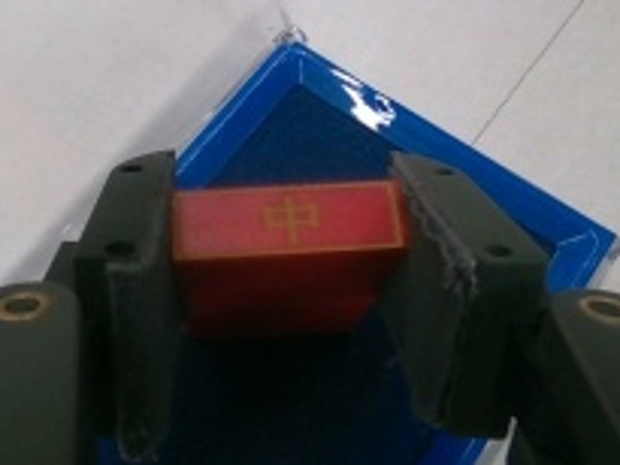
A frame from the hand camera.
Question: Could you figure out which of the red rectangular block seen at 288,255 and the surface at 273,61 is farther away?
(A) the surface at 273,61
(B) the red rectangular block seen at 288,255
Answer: (A)

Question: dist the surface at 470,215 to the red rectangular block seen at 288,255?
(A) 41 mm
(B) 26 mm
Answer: (B)

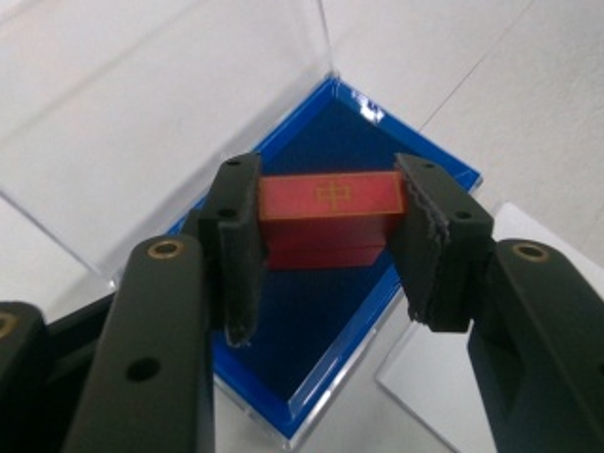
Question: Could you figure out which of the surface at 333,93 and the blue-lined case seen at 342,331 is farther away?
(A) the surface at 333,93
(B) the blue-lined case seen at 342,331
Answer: (A)

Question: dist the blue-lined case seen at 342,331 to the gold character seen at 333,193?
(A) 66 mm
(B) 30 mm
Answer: (A)

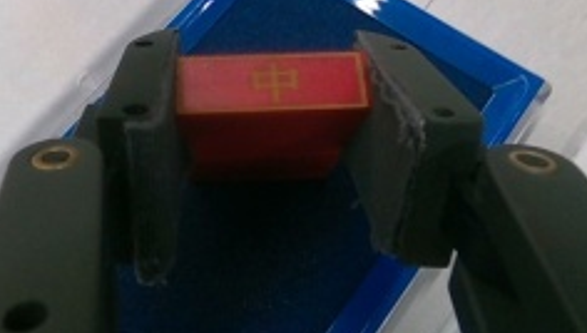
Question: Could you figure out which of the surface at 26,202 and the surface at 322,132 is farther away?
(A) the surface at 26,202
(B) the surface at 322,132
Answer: (B)

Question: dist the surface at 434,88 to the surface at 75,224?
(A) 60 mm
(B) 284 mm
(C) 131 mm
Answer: (A)

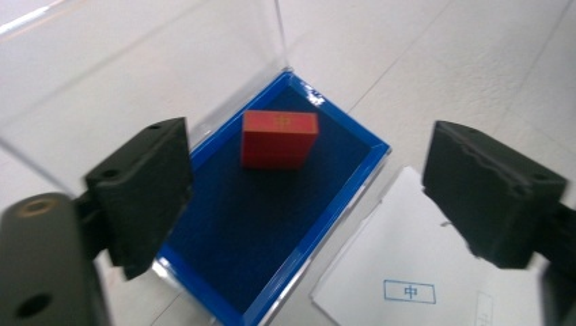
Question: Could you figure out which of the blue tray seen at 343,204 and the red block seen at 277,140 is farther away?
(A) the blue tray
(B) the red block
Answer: (A)

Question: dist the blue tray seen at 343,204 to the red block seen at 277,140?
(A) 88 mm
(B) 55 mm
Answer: (B)

